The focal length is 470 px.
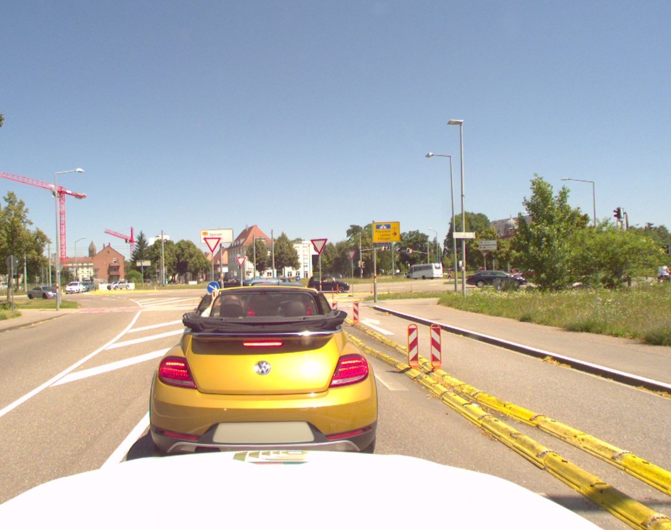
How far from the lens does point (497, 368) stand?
7.96 meters

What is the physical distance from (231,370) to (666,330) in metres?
9.10

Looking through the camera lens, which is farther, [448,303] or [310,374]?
[448,303]

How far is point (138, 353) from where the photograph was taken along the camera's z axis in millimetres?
9124

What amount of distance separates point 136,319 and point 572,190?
70.9ft

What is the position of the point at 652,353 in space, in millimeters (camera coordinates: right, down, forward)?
(5162, 1463, 8690)

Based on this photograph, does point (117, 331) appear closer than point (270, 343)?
No

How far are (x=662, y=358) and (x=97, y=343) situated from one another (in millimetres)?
11457

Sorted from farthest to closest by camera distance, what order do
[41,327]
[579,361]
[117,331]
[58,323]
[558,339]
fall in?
[58,323] > [41,327] > [117,331] > [558,339] > [579,361]

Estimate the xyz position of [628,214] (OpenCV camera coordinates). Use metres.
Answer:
(19.32, -3.31, 35.12)

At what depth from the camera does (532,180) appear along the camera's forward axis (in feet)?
83.6

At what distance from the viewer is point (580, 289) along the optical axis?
23.7 meters

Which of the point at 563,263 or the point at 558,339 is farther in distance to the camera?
the point at 563,263

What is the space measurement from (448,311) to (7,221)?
112 ft

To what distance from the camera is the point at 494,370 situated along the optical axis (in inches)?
308

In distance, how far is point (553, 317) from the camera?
42.8 feet

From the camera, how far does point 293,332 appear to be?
134 inches

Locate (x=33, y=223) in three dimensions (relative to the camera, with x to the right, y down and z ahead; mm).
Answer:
(-24228, -3280, 33965)

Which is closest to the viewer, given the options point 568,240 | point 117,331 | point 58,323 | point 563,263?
point 117,331

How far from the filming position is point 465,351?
978 cm

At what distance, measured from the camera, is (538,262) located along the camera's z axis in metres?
25.4

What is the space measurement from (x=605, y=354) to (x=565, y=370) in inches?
53.5

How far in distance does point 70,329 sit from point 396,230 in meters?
17.4
